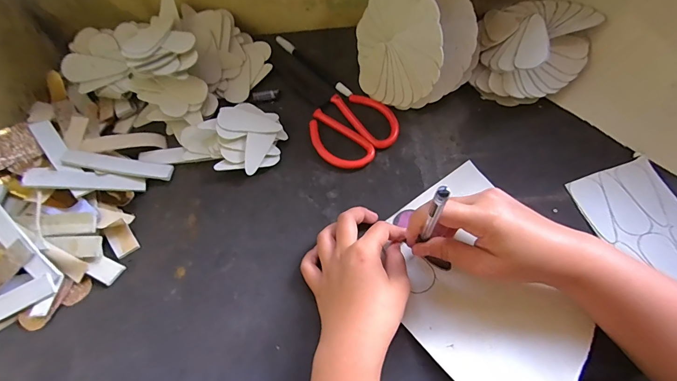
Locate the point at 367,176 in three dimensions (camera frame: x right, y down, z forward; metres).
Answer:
(0.032, -0.016, 0.385)

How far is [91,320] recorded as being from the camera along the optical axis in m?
0.32

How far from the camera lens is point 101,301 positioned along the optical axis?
1.078 feet

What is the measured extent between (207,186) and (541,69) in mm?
403

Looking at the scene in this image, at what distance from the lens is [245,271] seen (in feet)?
1.10

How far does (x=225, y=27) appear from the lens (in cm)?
44.5

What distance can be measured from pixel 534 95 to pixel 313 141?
0.26 meters

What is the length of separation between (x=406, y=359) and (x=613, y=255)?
183mm

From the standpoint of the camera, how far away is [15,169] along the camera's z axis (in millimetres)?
356

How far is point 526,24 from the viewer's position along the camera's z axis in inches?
15.54

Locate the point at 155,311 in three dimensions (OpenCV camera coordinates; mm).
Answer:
(-168, 111, 317)

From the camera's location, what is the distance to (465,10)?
0.38 metres

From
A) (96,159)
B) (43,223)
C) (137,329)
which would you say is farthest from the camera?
(96,159)

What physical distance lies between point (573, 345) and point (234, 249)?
0.31 metres

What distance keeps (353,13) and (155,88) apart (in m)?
0.28

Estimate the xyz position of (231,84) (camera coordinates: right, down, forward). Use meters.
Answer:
(-0.137, -0.135, 0.442)

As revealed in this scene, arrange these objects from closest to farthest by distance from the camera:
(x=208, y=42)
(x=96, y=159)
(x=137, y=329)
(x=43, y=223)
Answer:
(x=137, y=329) < (x=43, y=223) < (x=96, y=159) < (x=208, y=42)

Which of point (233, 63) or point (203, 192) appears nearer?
point (203, 192)

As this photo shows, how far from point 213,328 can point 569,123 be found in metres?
0.44

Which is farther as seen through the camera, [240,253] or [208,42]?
[208,42]

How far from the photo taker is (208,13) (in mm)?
442

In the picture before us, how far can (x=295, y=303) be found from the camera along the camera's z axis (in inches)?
12.88

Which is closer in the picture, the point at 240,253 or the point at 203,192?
the point at 240,253
